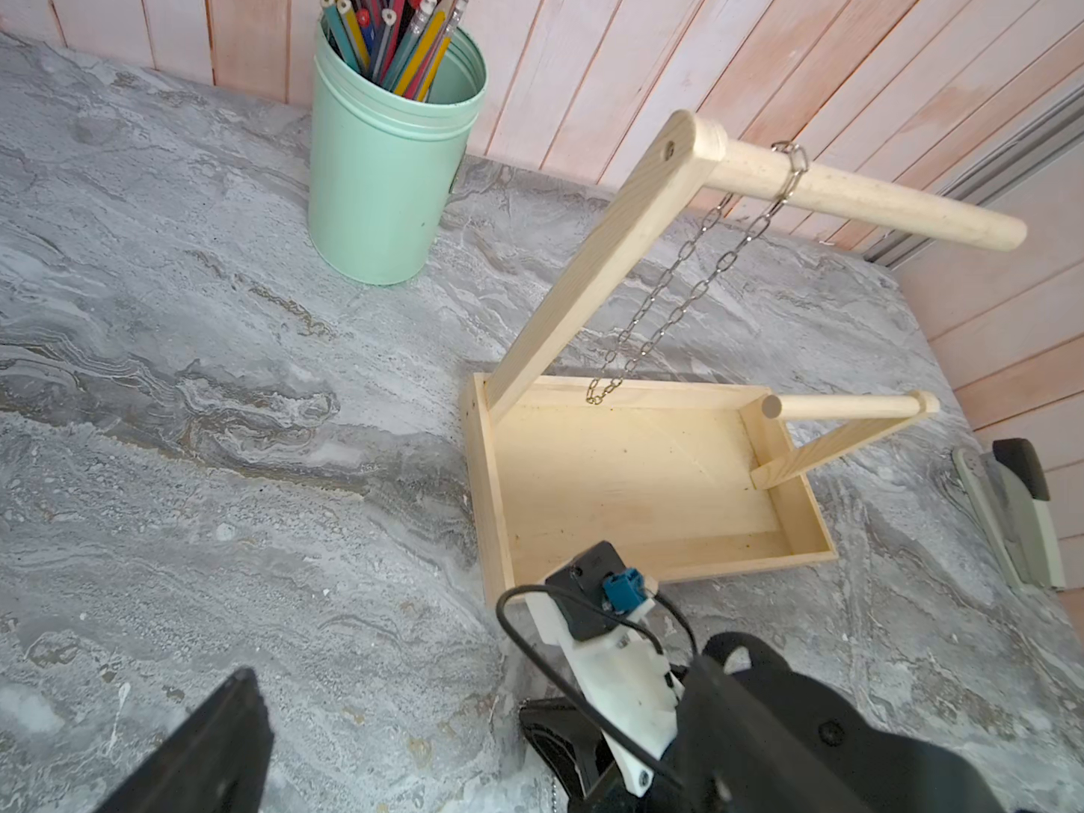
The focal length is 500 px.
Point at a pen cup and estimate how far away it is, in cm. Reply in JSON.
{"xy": [387, 142], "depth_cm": 30.8}
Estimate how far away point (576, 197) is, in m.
0.548
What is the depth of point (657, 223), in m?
0.208
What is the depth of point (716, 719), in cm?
8.0
